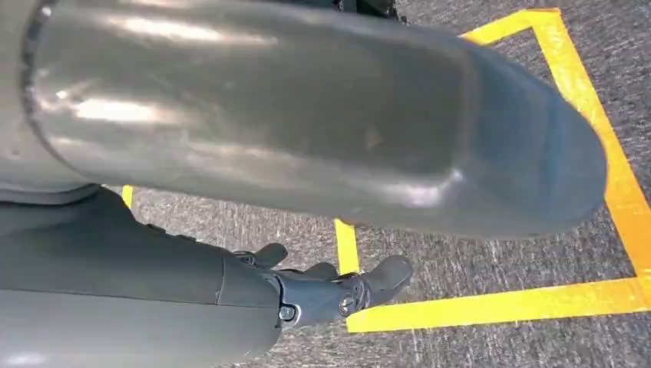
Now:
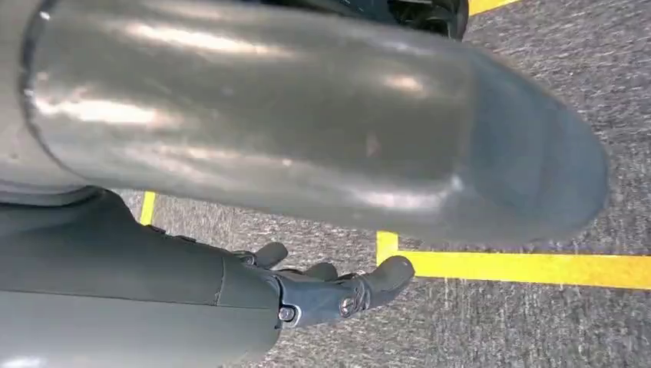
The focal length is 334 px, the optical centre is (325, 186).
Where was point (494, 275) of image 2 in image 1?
[454, 320]
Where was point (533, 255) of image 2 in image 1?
[486, 295]
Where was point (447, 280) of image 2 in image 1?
[413, 331]
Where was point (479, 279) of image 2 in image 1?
[442, 326]
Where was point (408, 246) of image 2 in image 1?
hidden
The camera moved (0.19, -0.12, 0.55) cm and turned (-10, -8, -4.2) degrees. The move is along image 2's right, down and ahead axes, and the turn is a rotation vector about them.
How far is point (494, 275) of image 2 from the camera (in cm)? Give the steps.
In image 1: (454, 320)
Lens distortion: small
Corrected for the turn = (454, 320) rotated by (10, 8, 4.2) degrees = (493, 273)
Disparity in y = 273 - 275 = -2 px, too small to triangulate
Depth ≈ 46.0 cm
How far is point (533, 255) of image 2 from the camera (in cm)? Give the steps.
In image 1: (486, 295)
Lens distortion: small
Corrected for the turn = (486, 295) rotated by (10, 8, 4.2) degrees = (532, 253)
Disparity in y = 253 - 255 = -2 px, too small to triangulate
Depth ≈ 44.0 cm
